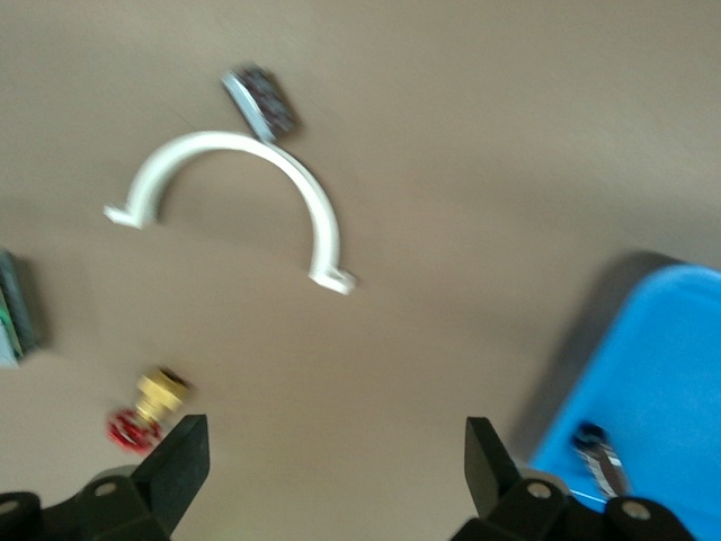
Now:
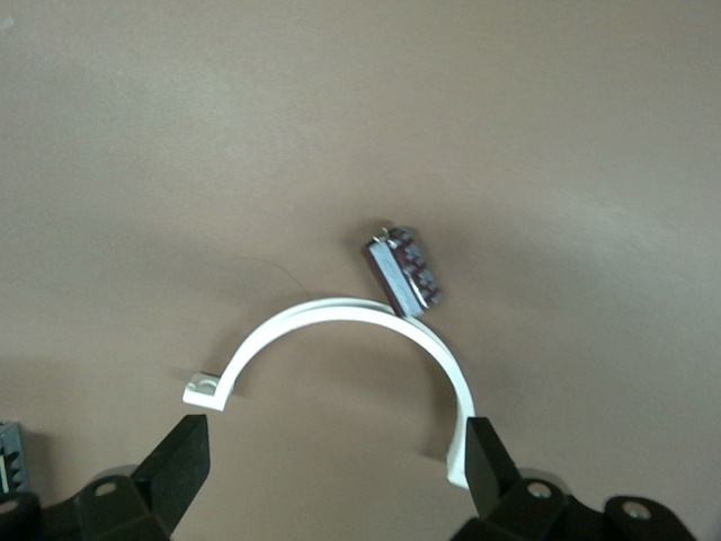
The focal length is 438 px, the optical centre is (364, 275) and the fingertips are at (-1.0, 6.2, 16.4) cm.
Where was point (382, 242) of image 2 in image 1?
[234, 78]
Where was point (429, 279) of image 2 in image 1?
[278, 110]
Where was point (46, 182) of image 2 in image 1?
out of view
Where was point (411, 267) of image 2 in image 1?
[262, 98]
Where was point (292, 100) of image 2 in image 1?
out of view
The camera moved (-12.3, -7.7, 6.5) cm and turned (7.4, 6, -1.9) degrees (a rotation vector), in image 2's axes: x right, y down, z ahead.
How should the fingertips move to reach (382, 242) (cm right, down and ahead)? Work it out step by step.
In image 1: (234, 78)
Lens distortion: small
Corrected for the turn = (234, 78) rotated by (-7.4, -6, 1.9) degrees = (196, 132)
Shift in x = 196 − 382 = -186 px
Pixels from centre = 196 − 364 = -168 px
Depth = (focal length × move right − pixels from centre × move ahead) ÷ shift = (438 × (-12.3) − (-168) × 6.5) ÷ (-186) = (-5387.4 − (-1092)) ÷ (-186) = -4295.4 ÷ (-186) = 23.1 cm
Right of the camera = (x − centre x) × depth ÷ focal length = (382 − 364) × 23.1 ÷ 438 = 0.9 cm
Down from the camera = (y − centre y) × depth ÷ focal length = (242 − 275) × 23.1 ÷ 438 = -1.7 cm
Offset = (right, down, depth) − fingertips = (0.9, -1.7, 23.1) − (-1.0, 6.2, 16.4) = (1.9, -7.9, 6.7) cm
Between the fingers? no
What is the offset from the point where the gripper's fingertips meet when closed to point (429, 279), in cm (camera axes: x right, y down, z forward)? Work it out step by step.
In image 1: (278, 110)
Lens distortion: small
Corrected for the turn = (278, 110) rotated by (-7.4, -6, 1.9) degrees = (238, 165)
Shift in x = 238 − 429 = -191 px
Pixels from centre = 238 − 364 = -126 px
Depth = (focal length × move right − pixels from centre × move ahead) ÷ shift = (438 × (-12.3) − (-126) × 6.5) ÷ (-191) = (-5387.4 − (-819)) ÷ (-191) = -4568.4 ÷ (-191) = 23.9 cm
Right of the camera = (x − centre x) × depth ÷ focal length = (429 − 364) × 23.9 ÷ 438 = 3.5 cm
Down from the camera = (y − centre y) × depth ÷ focal length = (279 − 275) × 23.9 ÷ 438 = 0.2 cm
Offset = (right, down, depth) − fingertips = (3.5, 0.2, 23.9) − (-1.0, 6.2, 16.4) = (4.5, -6.0, 7.5) cm
Between the fingers? no
